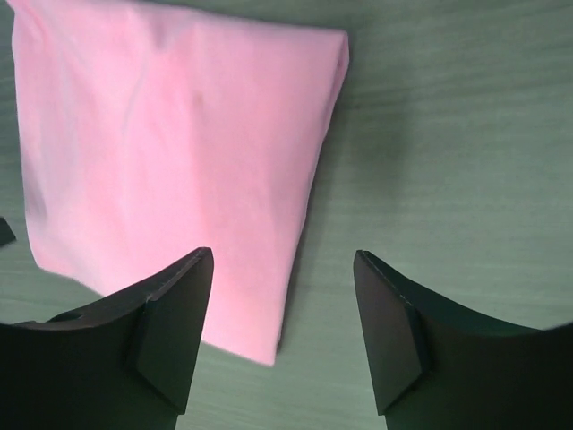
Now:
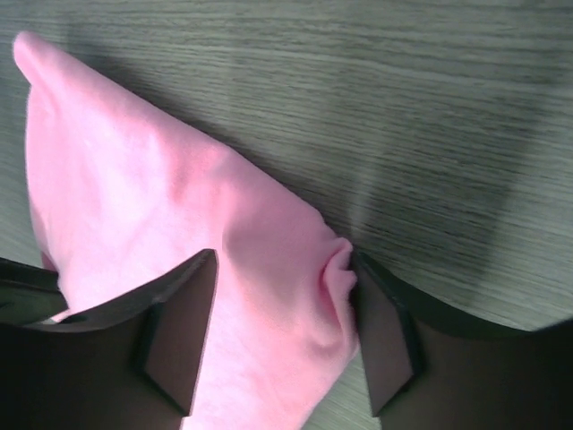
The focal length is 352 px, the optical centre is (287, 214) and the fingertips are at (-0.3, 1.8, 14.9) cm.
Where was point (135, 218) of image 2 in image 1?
[126, 87]
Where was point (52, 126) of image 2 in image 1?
[40, 51]
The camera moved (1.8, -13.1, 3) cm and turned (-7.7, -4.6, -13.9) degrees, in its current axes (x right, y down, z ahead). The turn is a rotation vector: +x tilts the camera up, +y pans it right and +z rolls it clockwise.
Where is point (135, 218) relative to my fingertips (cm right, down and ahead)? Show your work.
In image 1: (126, 87)
Lens distortion: small
With the camera's turn undone = (126, 87) rotated by (7.7, 4.6, 13.9) degrees = (191, 2)
Parallax in y = 2 - 218 = -216 px
Pixels from centre = 2 - 214 = -212 px
Depth = (focal length * move down - pixels from centre * move ahead) / parallax = (352 * (-13.1) - (-212) * 3) / (-216) = (-4611.2 - (-636)) / (-216) = -3975.2 / (-216) = 18.4 cm
Right of the camera = (x - centre x) * depth / focal length = (135 - 287) * 18.4 / 352 = -7.9 cm
Down from the camera = (y - centre y) * depth / focal length = (218 - 214) * 18.4 / 352 = 0.2 cm
Offset = (right, down, depth) - fingertips = (-7.9, 0.2, 18.4) - (-0.3, 1.8, 14.9) = (-7.6, -1.6, 3.5) cm
Between the fingers? no
